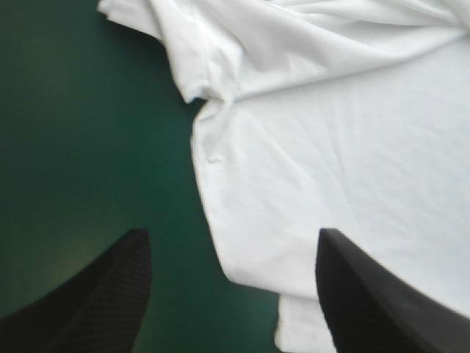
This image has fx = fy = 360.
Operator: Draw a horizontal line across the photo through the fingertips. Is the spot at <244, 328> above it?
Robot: No.
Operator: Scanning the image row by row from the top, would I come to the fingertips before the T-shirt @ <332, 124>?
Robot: No.
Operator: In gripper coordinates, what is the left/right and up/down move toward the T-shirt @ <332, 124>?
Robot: You'd move 9.6 centimetres to the right and 2.1 centimetres down.
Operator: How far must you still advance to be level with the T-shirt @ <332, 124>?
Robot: 23.4 centimetres ahead.
